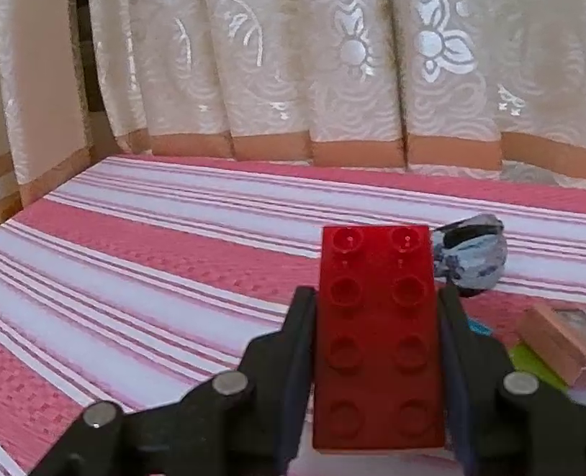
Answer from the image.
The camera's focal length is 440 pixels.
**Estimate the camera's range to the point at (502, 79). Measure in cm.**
Depth: 35.3 cm.

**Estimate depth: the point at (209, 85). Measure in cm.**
I'd estimate 45.1 cm.

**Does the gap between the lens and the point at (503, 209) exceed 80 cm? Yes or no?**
No

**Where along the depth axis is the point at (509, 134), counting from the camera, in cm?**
Looks like 37.6 cm.

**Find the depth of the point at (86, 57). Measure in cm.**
It's roughly 53.0 cm from the lens.

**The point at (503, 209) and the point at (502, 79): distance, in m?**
roughly 0.127 m

